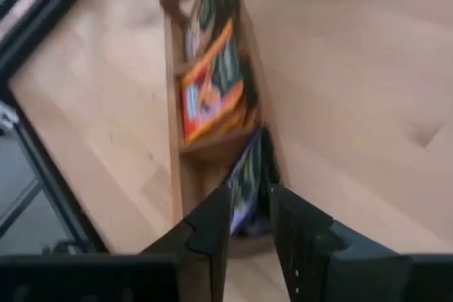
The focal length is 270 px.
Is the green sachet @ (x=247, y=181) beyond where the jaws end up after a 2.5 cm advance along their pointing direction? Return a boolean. true
